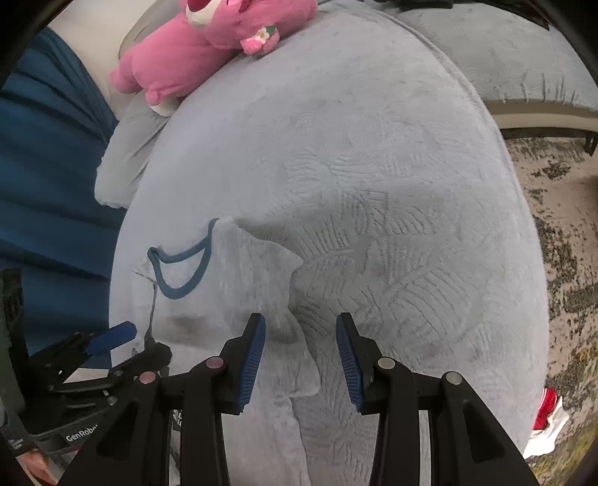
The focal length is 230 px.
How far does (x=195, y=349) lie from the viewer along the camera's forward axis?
0.670 ft

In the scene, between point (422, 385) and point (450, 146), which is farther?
point (450, 146)

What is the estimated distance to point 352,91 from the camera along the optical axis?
7.39 inches

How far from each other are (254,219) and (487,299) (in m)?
0.194

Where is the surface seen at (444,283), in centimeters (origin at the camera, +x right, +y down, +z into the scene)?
(8.9, 1.6, 12.1)

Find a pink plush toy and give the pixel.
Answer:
(209,45)

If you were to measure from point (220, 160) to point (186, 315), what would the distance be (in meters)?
0.190

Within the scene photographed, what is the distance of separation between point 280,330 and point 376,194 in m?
0.120

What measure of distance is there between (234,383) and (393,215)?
0.441ft

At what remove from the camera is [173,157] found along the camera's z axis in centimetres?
37.7

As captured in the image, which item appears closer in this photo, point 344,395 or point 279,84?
point 344,395

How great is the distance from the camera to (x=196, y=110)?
0.408 meters

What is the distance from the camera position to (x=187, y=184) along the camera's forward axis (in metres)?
0.294

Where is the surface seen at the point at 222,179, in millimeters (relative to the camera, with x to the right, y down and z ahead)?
(-89, -91, 245)

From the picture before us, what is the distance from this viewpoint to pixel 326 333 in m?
0.148

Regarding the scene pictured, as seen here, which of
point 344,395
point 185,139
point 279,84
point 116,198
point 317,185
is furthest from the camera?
point 116,198

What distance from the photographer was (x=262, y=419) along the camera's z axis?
15.4cm

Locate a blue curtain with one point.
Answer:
[45, 168]

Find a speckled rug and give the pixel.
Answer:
[561, 243]

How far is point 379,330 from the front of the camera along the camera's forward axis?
132 mm
